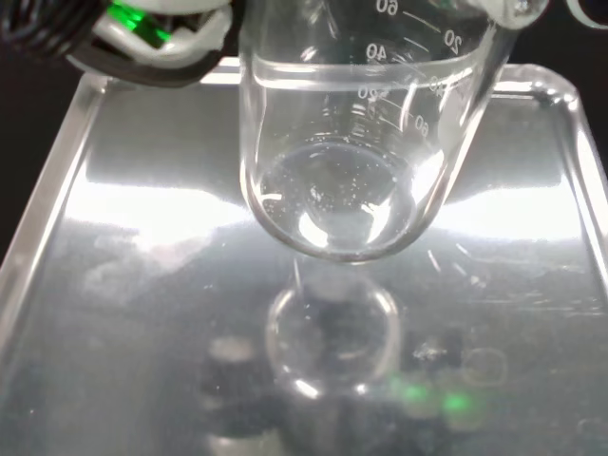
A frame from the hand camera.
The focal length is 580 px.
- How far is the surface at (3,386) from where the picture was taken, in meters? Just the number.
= 0.158
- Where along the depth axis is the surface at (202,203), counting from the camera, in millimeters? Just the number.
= 194
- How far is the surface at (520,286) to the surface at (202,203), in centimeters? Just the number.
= 10.4
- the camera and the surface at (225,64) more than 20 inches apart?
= No
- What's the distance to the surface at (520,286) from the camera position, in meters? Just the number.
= 0.176
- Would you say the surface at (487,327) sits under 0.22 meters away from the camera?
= Yes
